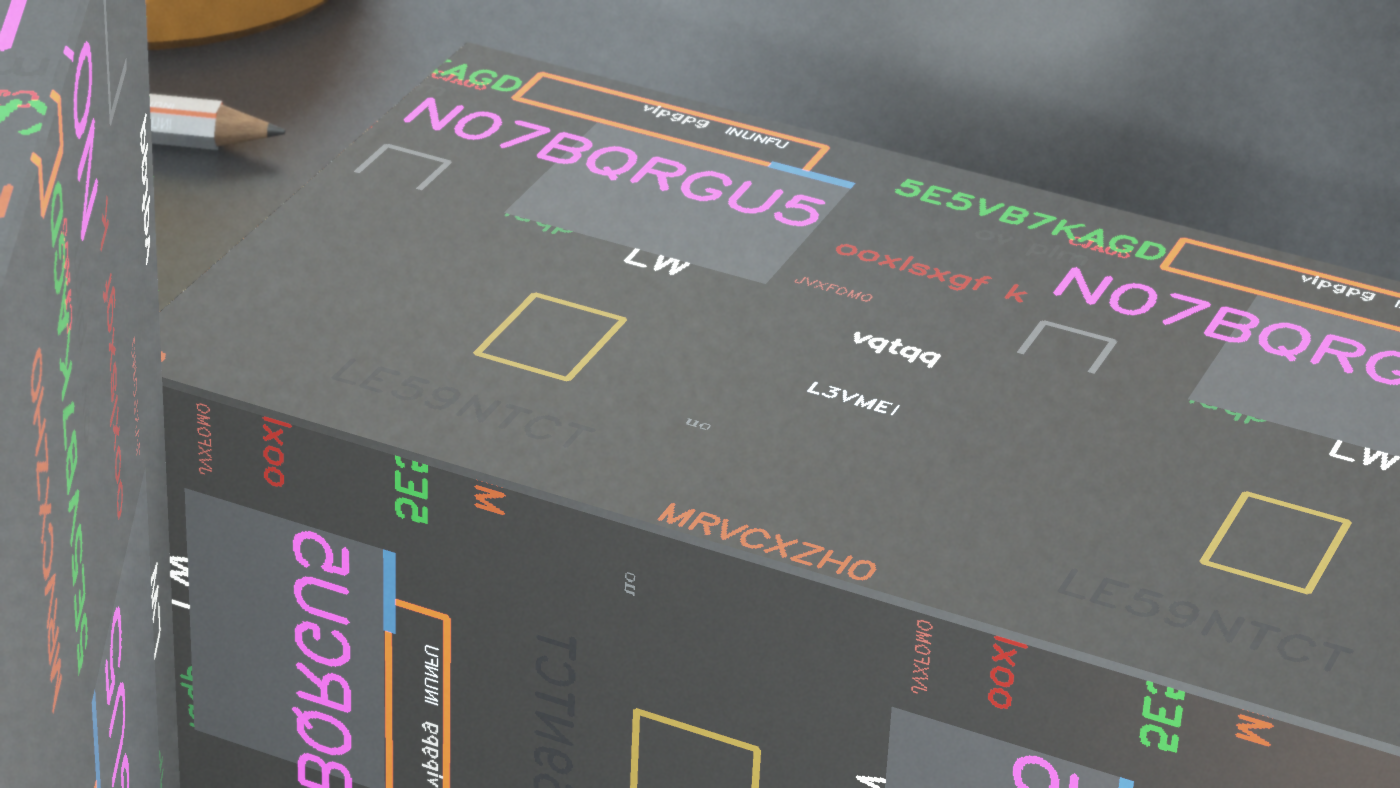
The range from the camera to the spot at pixel (161, 214) is 726 millimeters.
The spot at pixel (929, 153) appears at a camera distance of 758 millimeters.
The z-distance from the camera to the spot at pixel (136, 666) is 506 millimeters.
The spot at pixel (61, 675) and the spot at pixel (1061, 190) sit about 348 millimeters from each other.
The spot at pixel (50, 34) appears at a camera distance of 433 millimeters.
The camera sees the spot at pixel (61, 675) at a depth of 439 millimeters.
